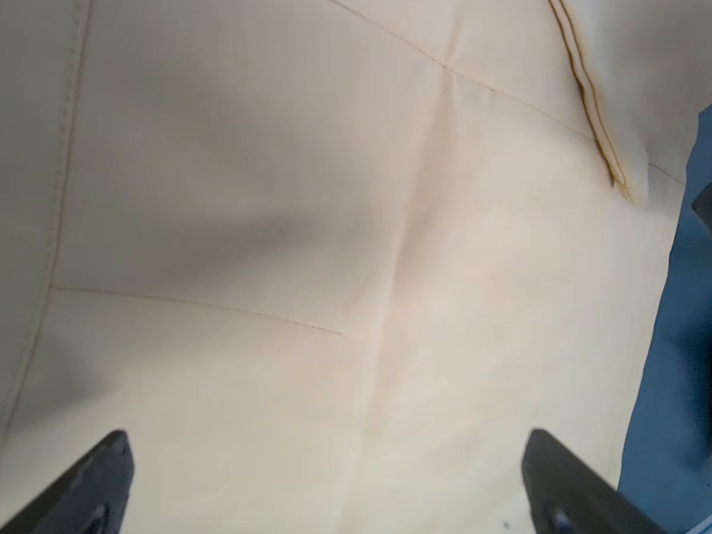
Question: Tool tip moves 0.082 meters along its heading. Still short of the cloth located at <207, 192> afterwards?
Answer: no

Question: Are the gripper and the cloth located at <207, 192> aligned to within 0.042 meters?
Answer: no

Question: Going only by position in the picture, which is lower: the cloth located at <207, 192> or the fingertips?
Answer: the fingertips

